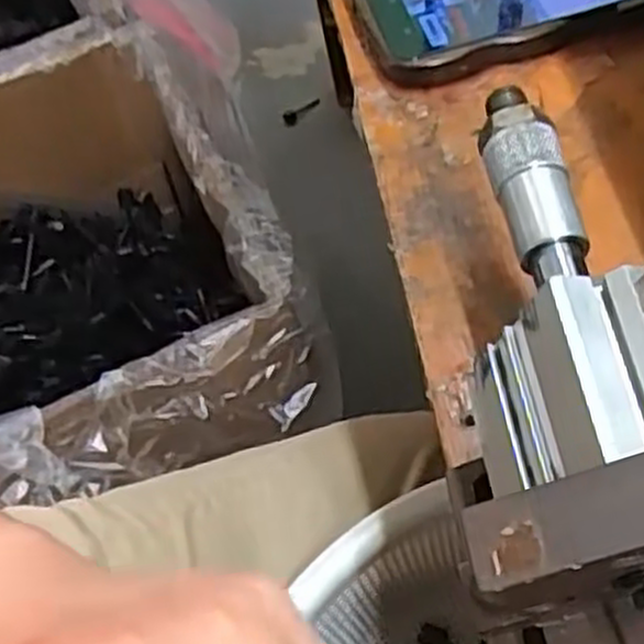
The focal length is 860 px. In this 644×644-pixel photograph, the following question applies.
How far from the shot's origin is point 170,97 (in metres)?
0.742

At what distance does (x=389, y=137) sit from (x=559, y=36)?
0.279ft

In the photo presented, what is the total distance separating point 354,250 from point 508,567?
0.903 meters

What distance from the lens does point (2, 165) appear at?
817 millimetres

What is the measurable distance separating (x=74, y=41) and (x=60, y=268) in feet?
0.656

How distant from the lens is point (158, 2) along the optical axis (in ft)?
3.276

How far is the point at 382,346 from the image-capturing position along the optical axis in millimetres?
1036

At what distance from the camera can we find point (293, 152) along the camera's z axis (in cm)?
127.1

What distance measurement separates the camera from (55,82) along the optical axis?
78.3 centimetres

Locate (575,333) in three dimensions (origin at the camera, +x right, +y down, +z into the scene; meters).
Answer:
(0.061, 0.003, 0.198)

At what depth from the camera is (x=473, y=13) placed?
0.369m

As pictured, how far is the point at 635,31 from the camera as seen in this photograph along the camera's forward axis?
0.360 metres

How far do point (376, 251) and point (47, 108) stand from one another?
0.394 metres

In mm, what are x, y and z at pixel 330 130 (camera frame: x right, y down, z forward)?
(20, -267, 1260)

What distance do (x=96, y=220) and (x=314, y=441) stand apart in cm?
44.0

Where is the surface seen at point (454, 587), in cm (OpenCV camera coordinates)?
(8.2, 16.5, 51.5)

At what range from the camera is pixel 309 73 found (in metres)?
1.324
